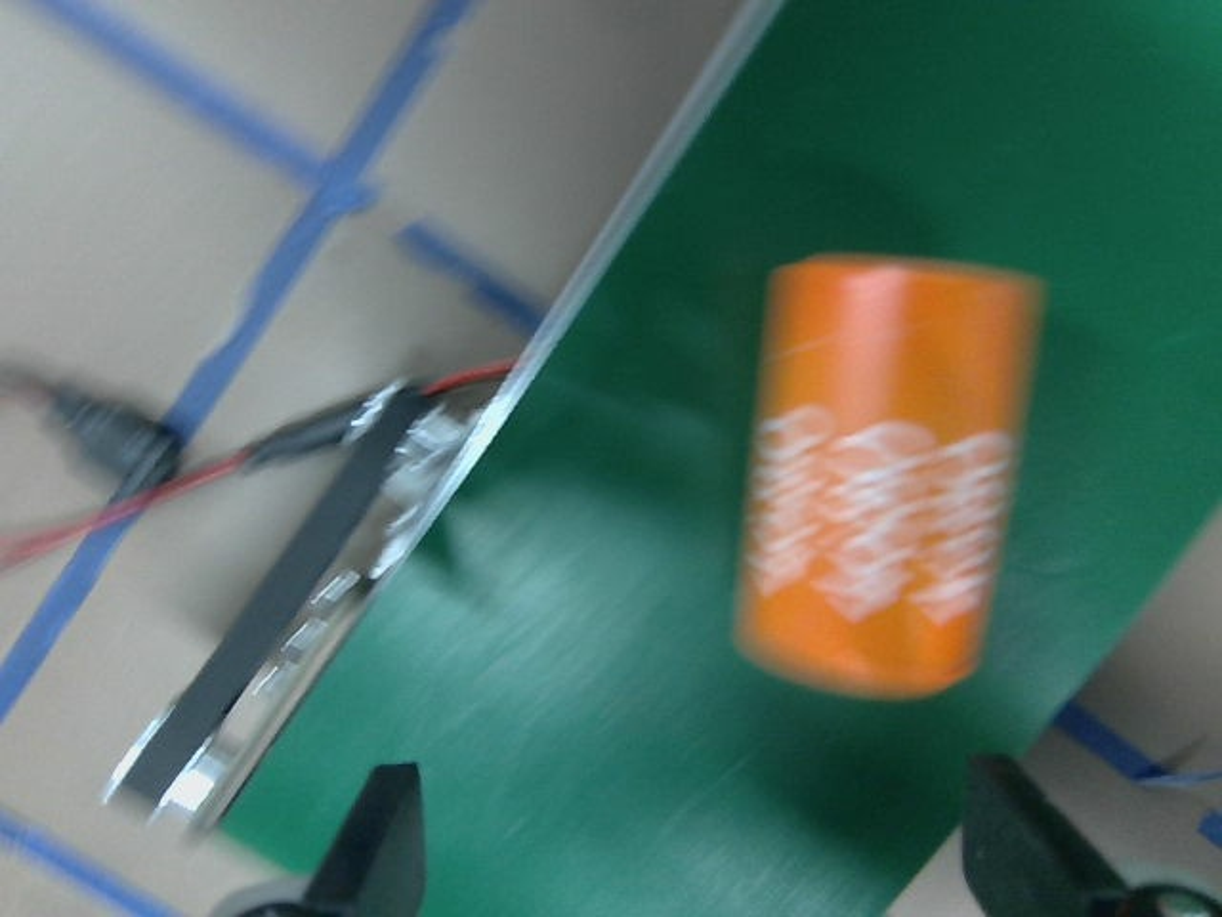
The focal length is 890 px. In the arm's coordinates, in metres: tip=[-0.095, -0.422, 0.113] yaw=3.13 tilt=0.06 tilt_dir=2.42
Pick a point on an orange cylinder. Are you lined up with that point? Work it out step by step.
Orange cylinder: pixel (898, 362)
Spot straight below the gripper: (660, 674)
Error right in the picture ≈ 0.046 m
Error up in the picture ≈ 0.073 m
Picture right, in the arm's axes = (cos(yaw), sin(yaw)) = (cos(3.13), sin(3.13)) = (-1.000, 0.012)
Picture up, in the arm's axes = (-sin(yaw), cos(yaw)) = (-0.012, -1.000)
Move = error right * picture right + error up * picture up = 0.046 * (-1.000, 0.012) + 0.073 * (-0.012, -1.000) = (-0.047, -0.072) m
Target = tip + move = (-0.095, -0.422) + (-0.047, -0.072) = (-0.142, -0.494) m
Distance to move = sqrt((-0.047)^2 + (-0.072)^2) = 0.086 m
Lined up (within 0.02 m)? 0.086 >= 0.02, so no
